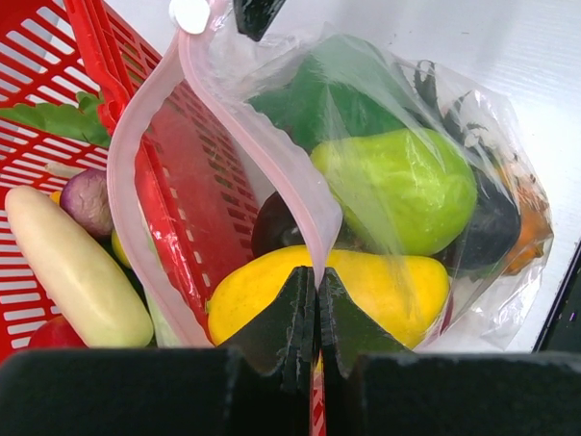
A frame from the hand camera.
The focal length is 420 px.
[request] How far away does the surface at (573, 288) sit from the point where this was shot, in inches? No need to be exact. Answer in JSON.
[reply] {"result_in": 14}
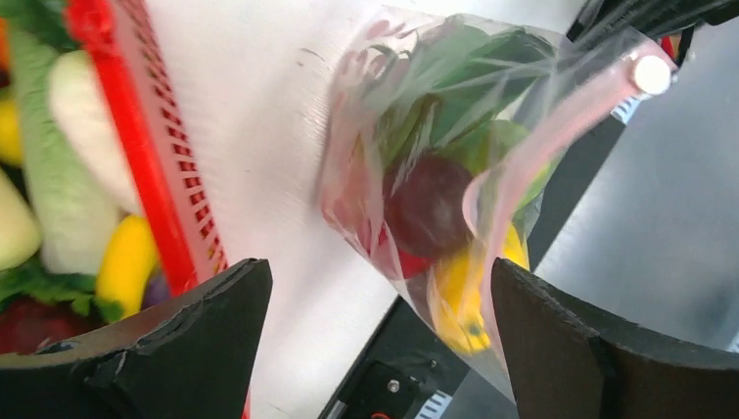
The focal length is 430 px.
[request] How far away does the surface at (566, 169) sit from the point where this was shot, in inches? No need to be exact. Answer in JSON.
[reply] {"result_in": 20}
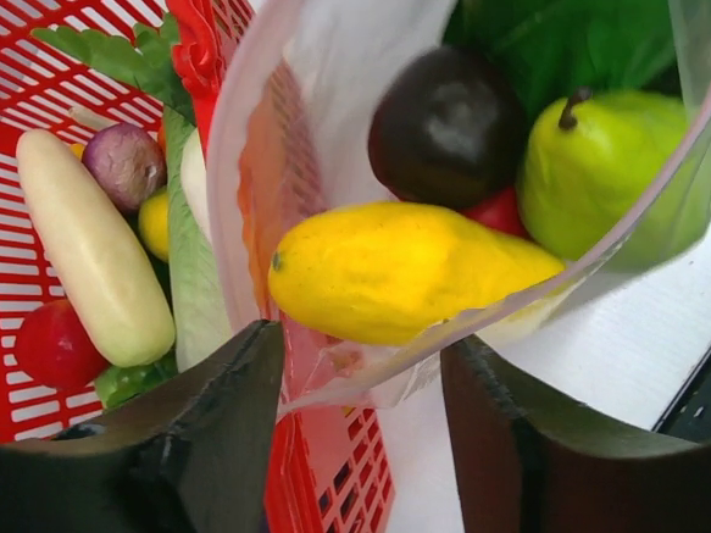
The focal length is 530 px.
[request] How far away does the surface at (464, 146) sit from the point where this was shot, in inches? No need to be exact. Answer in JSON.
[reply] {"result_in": 8}
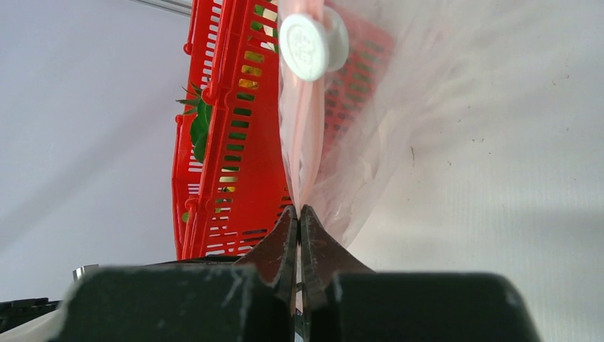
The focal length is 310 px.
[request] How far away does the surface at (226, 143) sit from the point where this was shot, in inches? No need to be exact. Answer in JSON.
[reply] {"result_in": 15}
